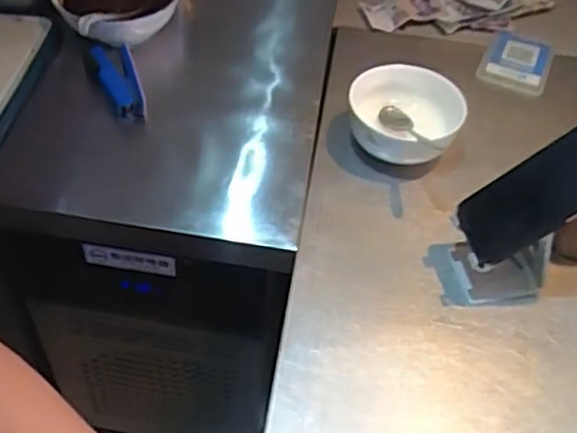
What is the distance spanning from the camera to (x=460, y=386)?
628 mm

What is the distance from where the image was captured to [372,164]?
0.795 metres

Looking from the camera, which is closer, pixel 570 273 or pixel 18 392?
pixel 18 392

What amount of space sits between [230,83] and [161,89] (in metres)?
0.088

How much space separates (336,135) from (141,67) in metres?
0.270

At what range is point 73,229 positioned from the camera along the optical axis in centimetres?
73.3

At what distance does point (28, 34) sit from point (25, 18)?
25 millimetres

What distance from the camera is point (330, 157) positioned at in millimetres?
812

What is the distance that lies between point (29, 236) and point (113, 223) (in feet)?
0.428

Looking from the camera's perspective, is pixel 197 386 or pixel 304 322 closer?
pixel 304 322

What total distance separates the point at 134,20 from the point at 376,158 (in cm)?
36.3

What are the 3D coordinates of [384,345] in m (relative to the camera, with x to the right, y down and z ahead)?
(0.089, 0.121, 0.651)

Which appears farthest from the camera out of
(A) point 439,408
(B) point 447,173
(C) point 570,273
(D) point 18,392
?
(B) point 447,173

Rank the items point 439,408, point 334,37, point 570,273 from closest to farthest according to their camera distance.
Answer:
point 439,408 < point 570,273 < point 334,37

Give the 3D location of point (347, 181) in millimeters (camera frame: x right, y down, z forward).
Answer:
(68, -41, 790)

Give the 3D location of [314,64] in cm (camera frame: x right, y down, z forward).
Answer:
(3.5, -21.0, 92.7)

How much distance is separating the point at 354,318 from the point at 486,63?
0.475m

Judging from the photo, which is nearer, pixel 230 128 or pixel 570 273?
pixel 570 273

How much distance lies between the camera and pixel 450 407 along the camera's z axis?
613 millimetres

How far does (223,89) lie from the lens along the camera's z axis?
844 millimetres

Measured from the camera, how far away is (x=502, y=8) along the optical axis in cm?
101.8

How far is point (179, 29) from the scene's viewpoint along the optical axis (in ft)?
2.939

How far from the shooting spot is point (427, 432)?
60.0cm
